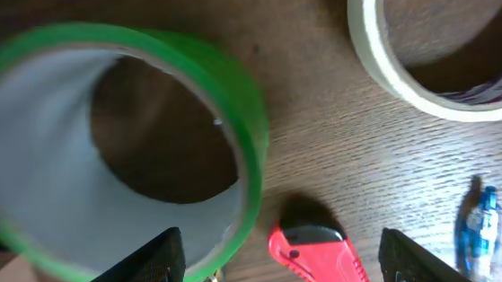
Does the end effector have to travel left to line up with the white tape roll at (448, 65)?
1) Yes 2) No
2

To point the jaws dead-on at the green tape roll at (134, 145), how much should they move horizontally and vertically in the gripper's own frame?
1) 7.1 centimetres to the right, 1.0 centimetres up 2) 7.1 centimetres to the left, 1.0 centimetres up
2

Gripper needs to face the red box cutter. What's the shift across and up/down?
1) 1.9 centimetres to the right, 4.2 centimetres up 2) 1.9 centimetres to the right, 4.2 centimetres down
2

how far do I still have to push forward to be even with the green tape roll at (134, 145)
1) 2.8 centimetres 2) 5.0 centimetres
2

